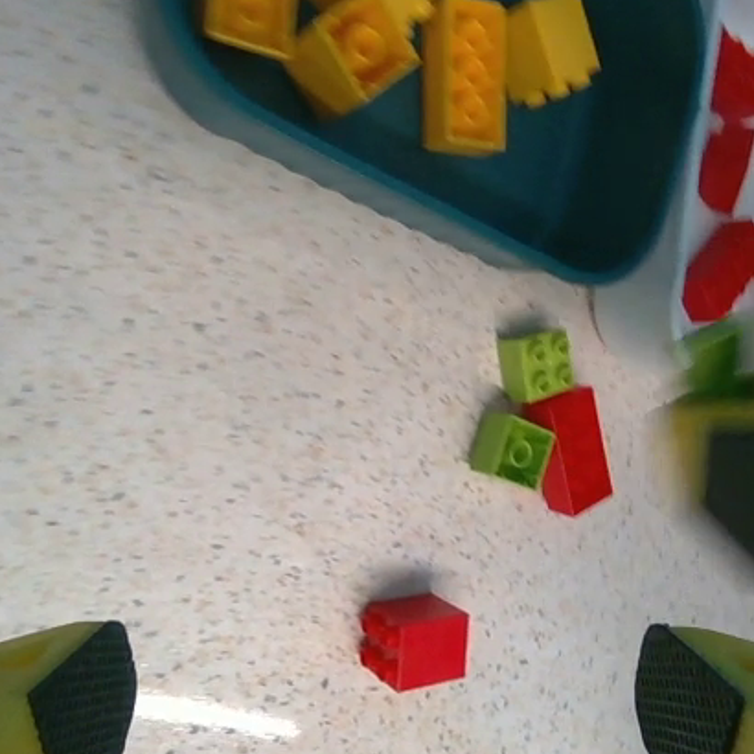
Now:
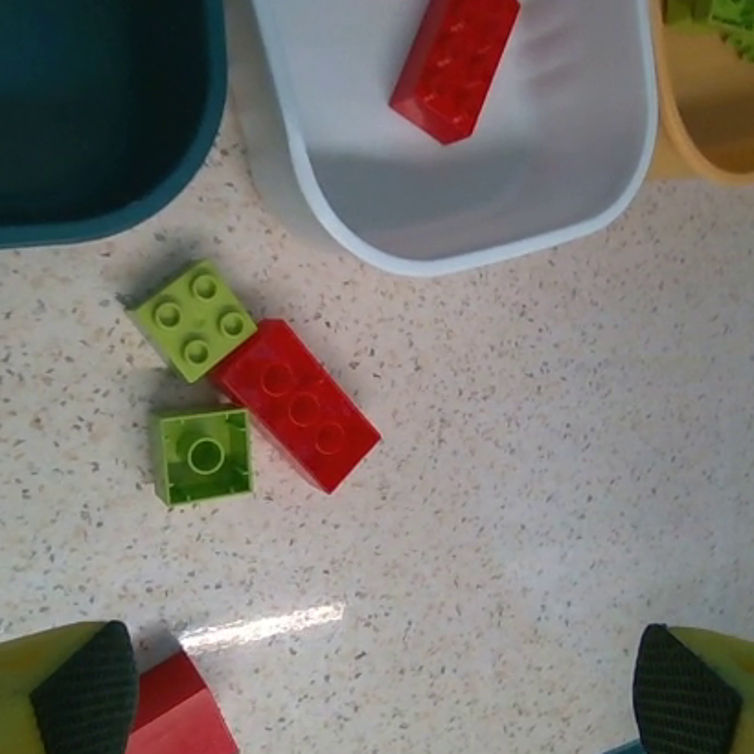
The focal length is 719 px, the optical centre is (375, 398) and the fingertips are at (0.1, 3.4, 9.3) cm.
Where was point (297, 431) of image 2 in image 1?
[571, 466]
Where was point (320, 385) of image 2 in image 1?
[595, 441]
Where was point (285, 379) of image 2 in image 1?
[579, 427]
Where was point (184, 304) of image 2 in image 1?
[546, 350]
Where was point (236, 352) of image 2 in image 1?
[560, 395]
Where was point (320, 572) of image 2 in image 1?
[525, 581]
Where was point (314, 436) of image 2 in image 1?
[577, 474]
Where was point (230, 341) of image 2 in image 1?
[561, 386]
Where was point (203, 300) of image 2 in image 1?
[558, 353]
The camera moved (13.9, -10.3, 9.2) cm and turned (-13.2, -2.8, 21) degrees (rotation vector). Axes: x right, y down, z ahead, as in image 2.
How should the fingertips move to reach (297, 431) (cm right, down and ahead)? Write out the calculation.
In image 1: (571, 466)
Lens distortion: small
Corrected for the turn = (571, 466) rotated by (13.2, 2.8, -21) degrees = (593, 219)
Shift in x = 593 − 297 = 296 px
Pixels from centre = 593 − 375 = 218 px
Depth = (focal length × move right − pixels from centre × move ahead) / shift = (719 × 13.9 − 218 × 9.2) / 296 = (9994.1 − 2005.6) / 296 = 7988.5 / 296 = 27.0 cm
Right of the camera = (x − centre x) × depth / focal length = (297 − 375) × 27.0 / 719 = -2.9 cm
Down from the camera = (y − centre y) × depth / focal length = (431 − 398) × 27.0 / 719 = 1.2 cm
Offset = (right, down, depth) − fingertips = (-2.9, 1.2, 27.0) − (0.1, 3.4, 9.3) = (-3.0, -2.2, 17.7) cm
Would the fingertips close on that exact spot? no
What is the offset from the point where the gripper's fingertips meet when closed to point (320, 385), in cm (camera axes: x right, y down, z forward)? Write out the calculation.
In image 1: (595, 441)
Lens distortion: small
Corrected for the turn = (595, 441) rotated by (13.2, 2.8, -21) degrees = (610, 184)
Shift in x = 610 − 320 = 290 px
Pixels from centre = 610 − 375 = 235 px
Depth = (focal length × move right − pixels from centre × move ahead) / shift = (719 × 13.9 − 235 × 9.2) / 290 = (9994.1 − 2162) / 290 = 7832.1 / 290 = 27.0 cm
Right of the camera = (x − centre x) × depth / focal length = (320 − 375) × 27.0 / 719 = -2.1 cm
Down from the camera = (y − centre y) × depth / focal length = (385 − 398) × 27.0 / 719 = -0.5 cm
Offset = (right, down, depth) − fingertips = (-2.1, -0.5, 27.0) − (0.1, 3.4, 9.3) = (-2.2, -3.9, 17.7) cm
Would the fingertips close on that exact spot? no
